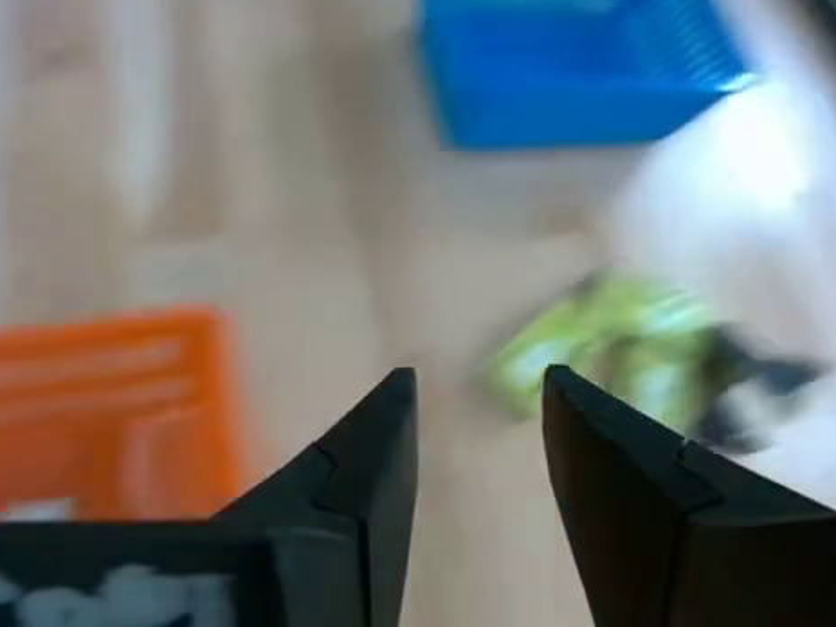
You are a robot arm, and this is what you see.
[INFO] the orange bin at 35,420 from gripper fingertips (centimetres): 17.2
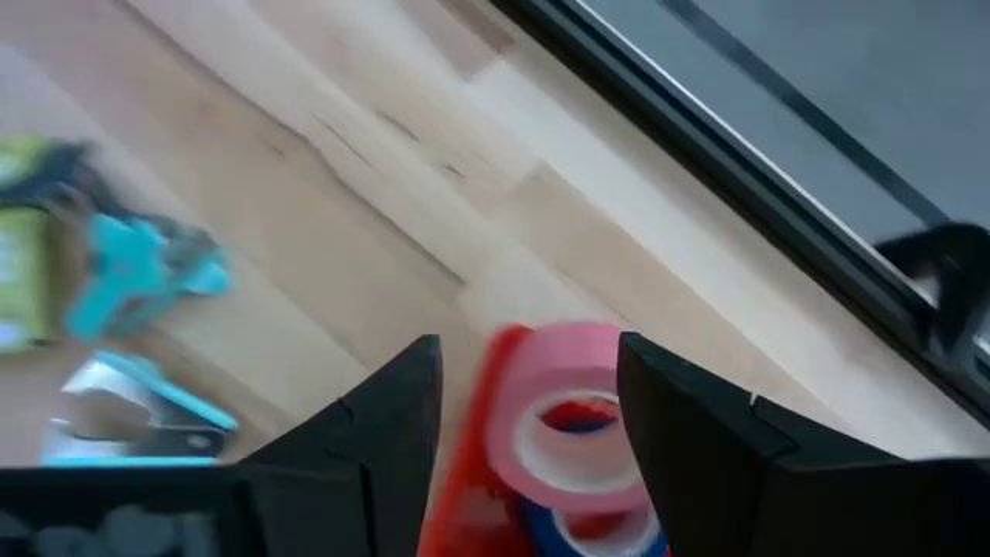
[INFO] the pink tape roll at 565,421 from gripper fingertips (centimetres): 8.8
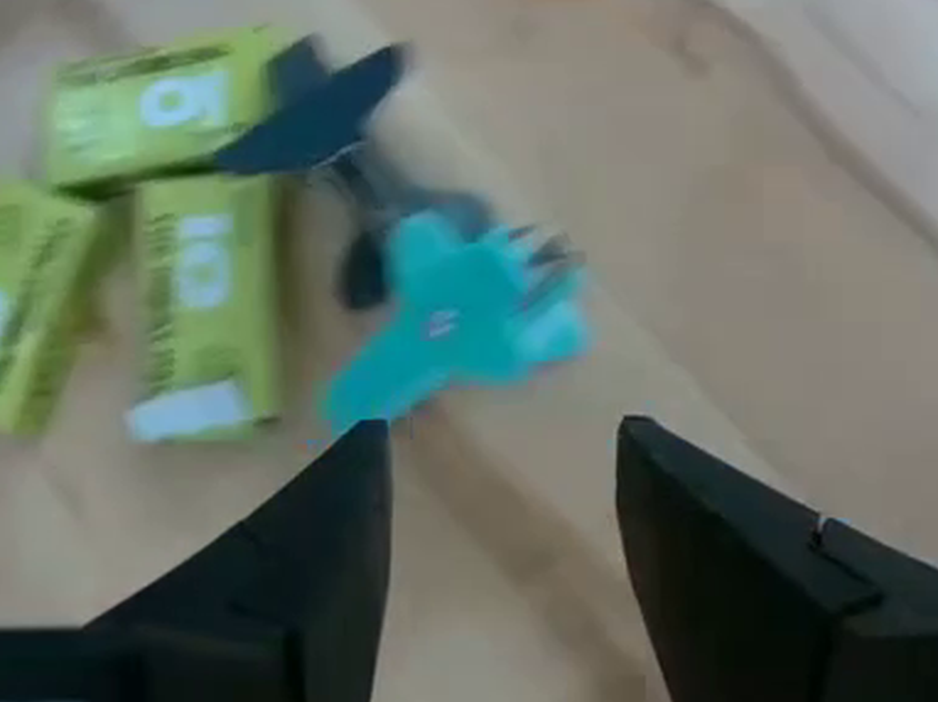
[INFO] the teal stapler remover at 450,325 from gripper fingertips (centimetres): 3.2
